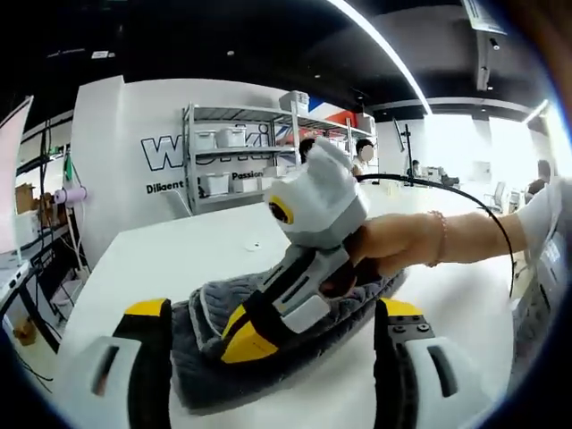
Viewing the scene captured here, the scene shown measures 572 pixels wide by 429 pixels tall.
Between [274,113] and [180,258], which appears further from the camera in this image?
[274,113]

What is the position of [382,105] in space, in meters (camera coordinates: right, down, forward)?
(3.048, -3.309, 4.357)

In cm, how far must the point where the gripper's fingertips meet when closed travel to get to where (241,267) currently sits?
26.6

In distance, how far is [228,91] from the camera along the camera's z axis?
8.889 feet

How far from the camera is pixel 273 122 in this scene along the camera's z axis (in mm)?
3430

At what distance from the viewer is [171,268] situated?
1.210 feet

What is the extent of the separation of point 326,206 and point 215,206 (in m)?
2.708

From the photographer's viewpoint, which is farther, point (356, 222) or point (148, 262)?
point (148, 262)

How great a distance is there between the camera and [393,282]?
25.7cm

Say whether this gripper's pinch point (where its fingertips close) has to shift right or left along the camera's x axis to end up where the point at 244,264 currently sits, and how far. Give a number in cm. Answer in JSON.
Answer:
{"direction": "left", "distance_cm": 7.6}

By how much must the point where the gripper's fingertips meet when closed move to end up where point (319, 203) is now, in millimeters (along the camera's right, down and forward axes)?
(29, -59, 7)

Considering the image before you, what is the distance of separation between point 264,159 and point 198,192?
1.559 meters

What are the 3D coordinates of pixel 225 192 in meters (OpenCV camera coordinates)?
(-0.775, -0.326, 2.530)

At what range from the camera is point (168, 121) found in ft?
7.261

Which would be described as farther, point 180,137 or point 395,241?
point 180,137

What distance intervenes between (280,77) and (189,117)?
224.3 centimetres

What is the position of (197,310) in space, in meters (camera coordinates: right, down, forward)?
(-0.109, 0.122, 0.205)

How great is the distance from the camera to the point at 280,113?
110.68 inches

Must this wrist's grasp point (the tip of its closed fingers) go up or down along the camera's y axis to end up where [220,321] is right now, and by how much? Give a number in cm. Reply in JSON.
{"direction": "down", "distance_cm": 7.6}

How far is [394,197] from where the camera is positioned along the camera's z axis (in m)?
1.031

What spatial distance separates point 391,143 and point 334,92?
92.96 inches

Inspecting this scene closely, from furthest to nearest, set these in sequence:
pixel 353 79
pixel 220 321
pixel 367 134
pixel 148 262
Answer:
pixel 367 134, pixel 353 79, pixel 148 262, pixel 220 321

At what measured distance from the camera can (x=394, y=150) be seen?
467.2 cm

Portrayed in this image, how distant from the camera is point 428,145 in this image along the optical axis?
12.300ft

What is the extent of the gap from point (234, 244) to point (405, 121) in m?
6.082

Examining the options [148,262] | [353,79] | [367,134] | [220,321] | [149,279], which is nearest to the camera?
[220,321]

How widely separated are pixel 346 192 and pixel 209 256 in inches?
15.37
